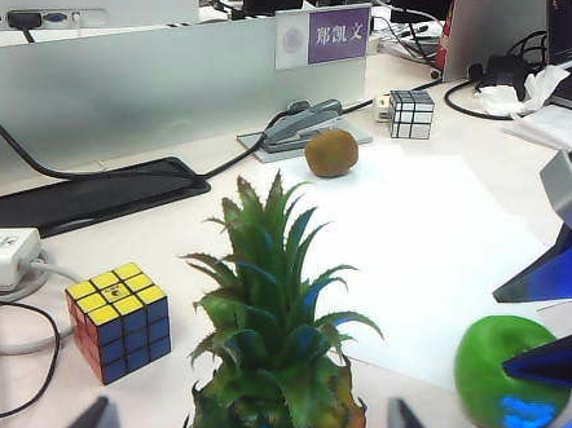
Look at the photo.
Measuring each object's horizontal distance from the right edge of the image, which is closer, the spiky green crown or the apple?
=> The apple.
If someone at the camera is told to take the leftmost of the two, which do they pick, the spiky green crown or the apple?
=> The spiky green crown.
